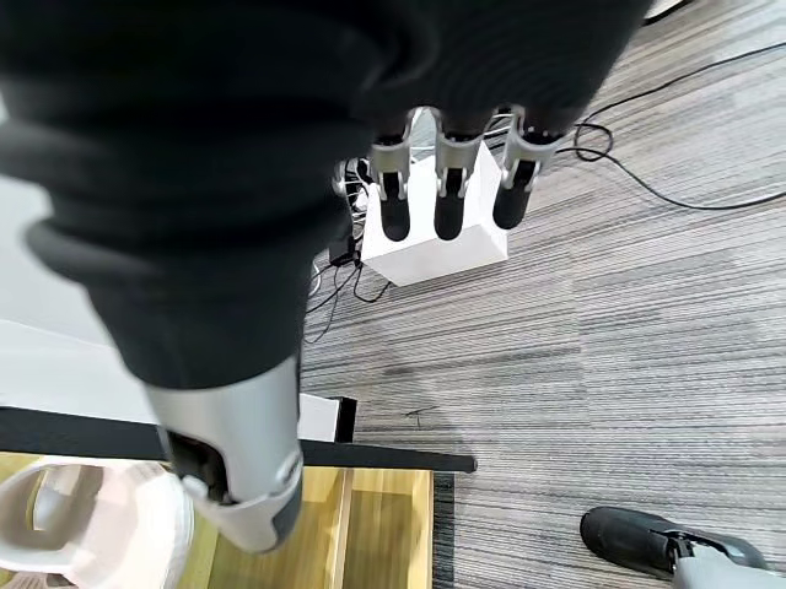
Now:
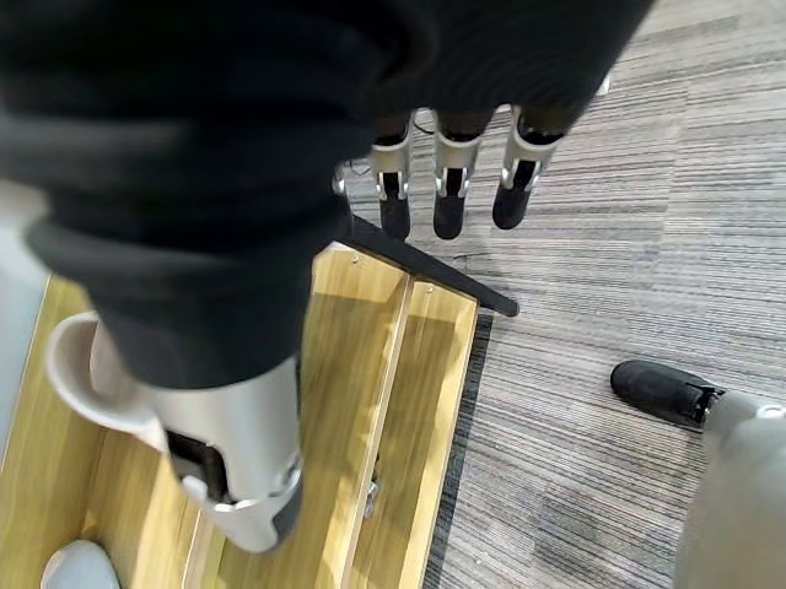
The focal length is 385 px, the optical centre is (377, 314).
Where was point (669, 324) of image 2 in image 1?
[618, 462]
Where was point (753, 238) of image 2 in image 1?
[662, 368]
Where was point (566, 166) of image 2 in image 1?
[489, 319]
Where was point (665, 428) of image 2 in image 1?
[649, 584]
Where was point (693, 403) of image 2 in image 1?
[662, 553]
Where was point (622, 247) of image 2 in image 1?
[553, 389]
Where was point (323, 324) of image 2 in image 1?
hidden
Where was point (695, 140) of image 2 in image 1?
[587, 289]
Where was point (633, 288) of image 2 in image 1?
[574, 429]
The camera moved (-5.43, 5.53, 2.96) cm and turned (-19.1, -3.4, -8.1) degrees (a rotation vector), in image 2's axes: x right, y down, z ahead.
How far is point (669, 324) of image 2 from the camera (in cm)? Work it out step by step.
Match in image 1: (618, 462)
Lens distortion: small
Corrected for the turn = (618, 462) rotated by (19.1, 3.4, 8.1) degrees = (616, 362)
Disparity in x = 616 - 669 = -53 px
Pixels from centre = 616 - 377 = 239 px
Depth = (focal length * move right - pixels from centre * move ahead) / disparity = (385 * (-5.43) - 239 * 2.96) / (-53) = (-2090.55 - 707.44) / (-53) = -2797.99 / (-53) = 52.8 cm
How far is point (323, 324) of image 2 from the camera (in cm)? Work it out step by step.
Match in image 1: hidden, so can't triangulate
Depth ≈ 47.7 cm
